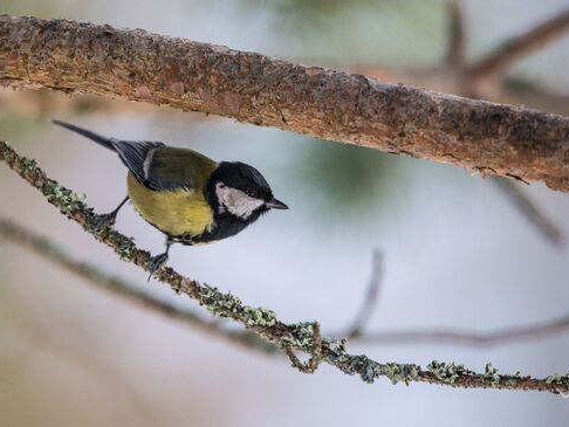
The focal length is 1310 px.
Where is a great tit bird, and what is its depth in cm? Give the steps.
Pixel: (186, 191)
Endpoints: (53, 121), (285, 207)
Size in pixels = √((285 − 53)² + (207 − 121)²) = 247 px
Real size ≈ 12.8 cm
Distance = focal length × real size ÷ size in pixels = 1310 × 12.8 ÷ 247 = 67.9 cm
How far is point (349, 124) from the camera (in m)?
0.501
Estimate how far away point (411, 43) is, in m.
0.857
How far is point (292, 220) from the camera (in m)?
0.860
